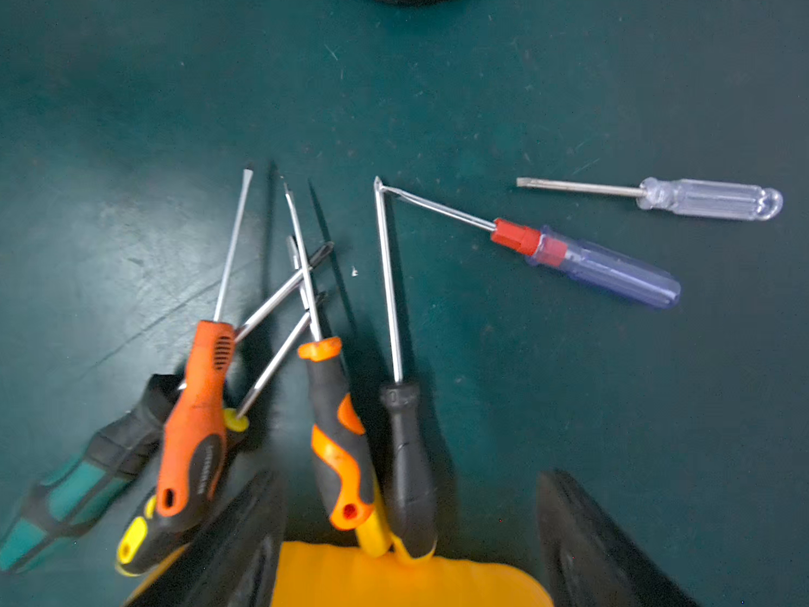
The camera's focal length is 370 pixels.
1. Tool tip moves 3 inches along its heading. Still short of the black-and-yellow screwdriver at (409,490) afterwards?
Nope
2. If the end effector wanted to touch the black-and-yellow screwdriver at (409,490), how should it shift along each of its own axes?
0.1 inches right, then 3.2 inches down, then 2.4 inches forward
